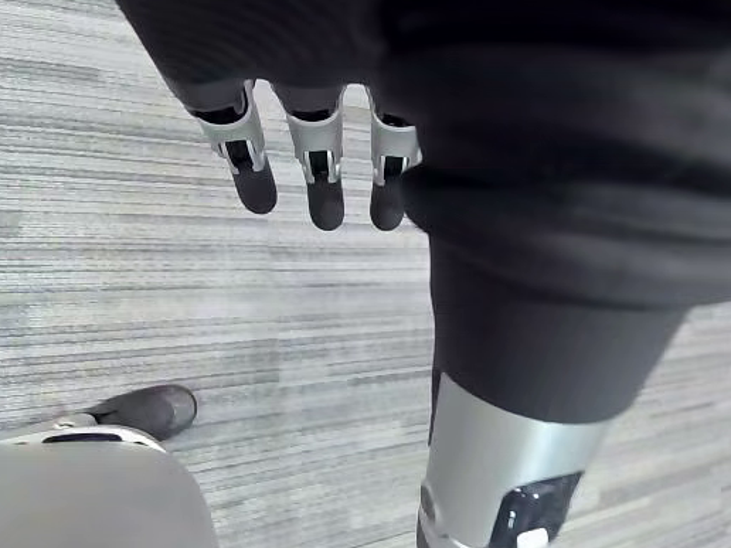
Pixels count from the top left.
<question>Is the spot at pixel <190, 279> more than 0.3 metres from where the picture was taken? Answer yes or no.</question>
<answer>yes</answer>
